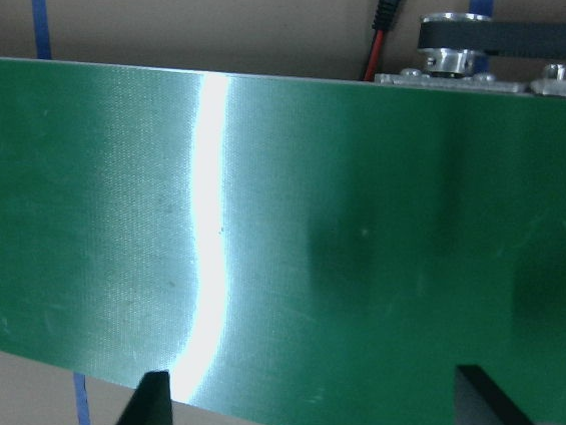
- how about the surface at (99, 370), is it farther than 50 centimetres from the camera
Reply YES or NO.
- NO.
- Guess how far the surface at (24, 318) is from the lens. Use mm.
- About 234 millimetres from the camera.
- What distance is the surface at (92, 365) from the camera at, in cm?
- Looks like 22.7 centimetres.
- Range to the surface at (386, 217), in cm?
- It's about 17.3 centimetres away.
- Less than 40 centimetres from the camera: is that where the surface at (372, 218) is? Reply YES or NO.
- YES.
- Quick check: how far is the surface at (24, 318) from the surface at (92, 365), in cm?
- Roughly 4.4 centimetres in a straight line.
